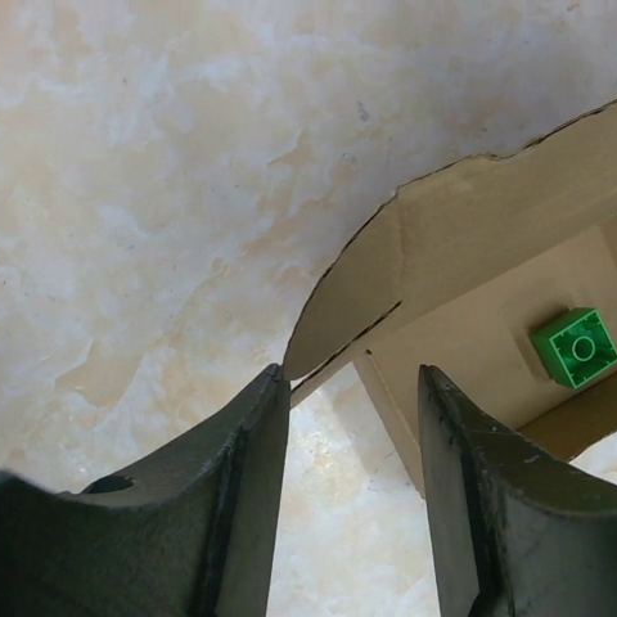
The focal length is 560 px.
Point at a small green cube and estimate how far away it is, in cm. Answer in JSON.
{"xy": [572, 341], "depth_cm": 29.3}
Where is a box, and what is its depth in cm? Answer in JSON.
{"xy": [446, 234], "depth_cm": 12.7}
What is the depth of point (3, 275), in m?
0.262
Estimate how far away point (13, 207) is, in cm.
26.2
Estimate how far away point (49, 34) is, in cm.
26.2
